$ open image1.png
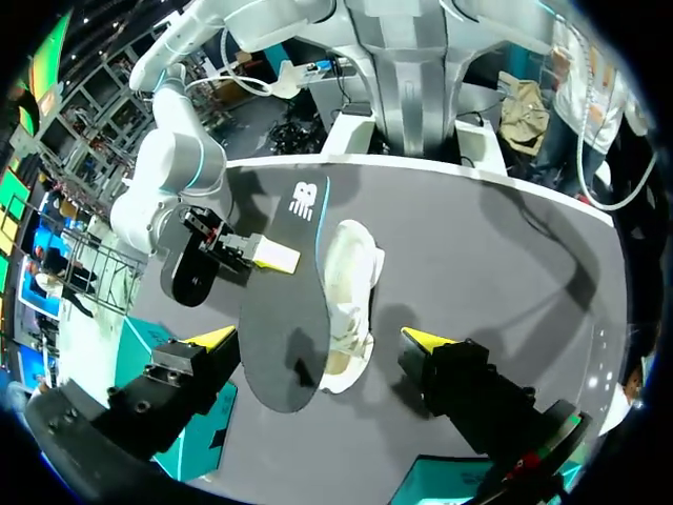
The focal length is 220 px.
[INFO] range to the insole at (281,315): 192 mm.
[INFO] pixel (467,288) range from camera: 357 mm.
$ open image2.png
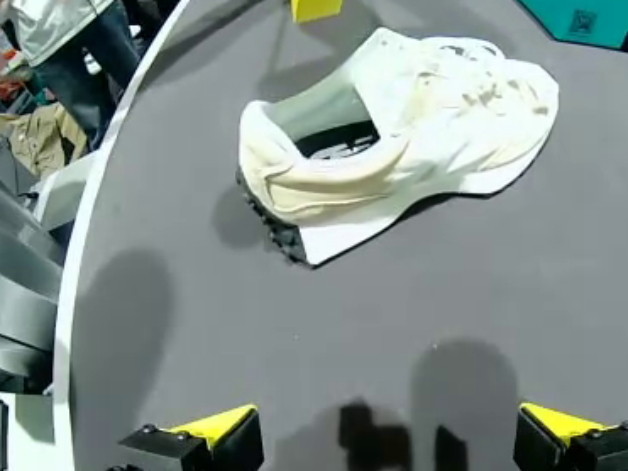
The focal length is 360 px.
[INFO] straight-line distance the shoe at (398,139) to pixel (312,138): 117 mm.
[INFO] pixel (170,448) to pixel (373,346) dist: 189 mm.
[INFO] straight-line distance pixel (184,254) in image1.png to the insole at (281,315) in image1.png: 125 mm.
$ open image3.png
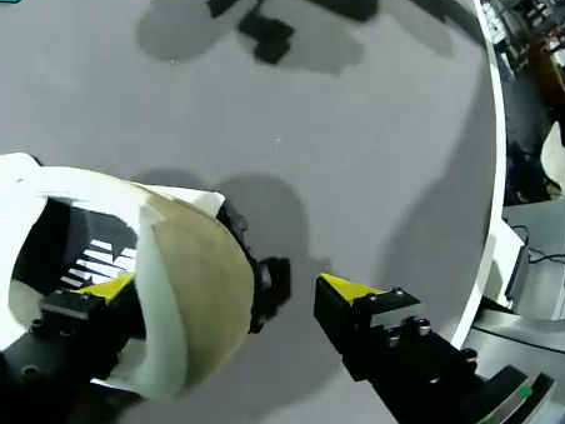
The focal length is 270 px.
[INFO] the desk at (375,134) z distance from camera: 196 mm.
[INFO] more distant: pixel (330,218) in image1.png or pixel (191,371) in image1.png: Pixel (330,218) in image1.png.
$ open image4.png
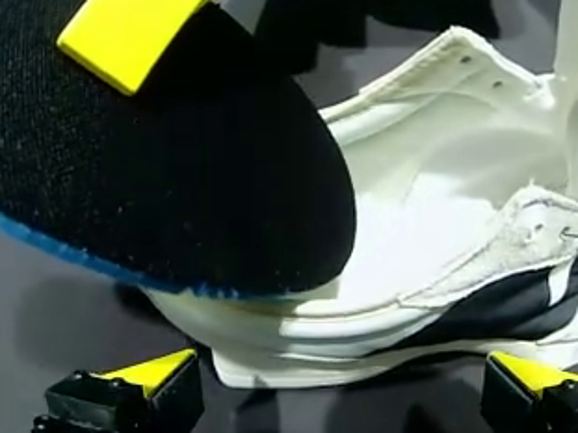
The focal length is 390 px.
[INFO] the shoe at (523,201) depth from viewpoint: 79 mm.
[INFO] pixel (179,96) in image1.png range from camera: 328 mm.
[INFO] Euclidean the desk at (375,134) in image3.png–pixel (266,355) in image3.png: 185 mm.
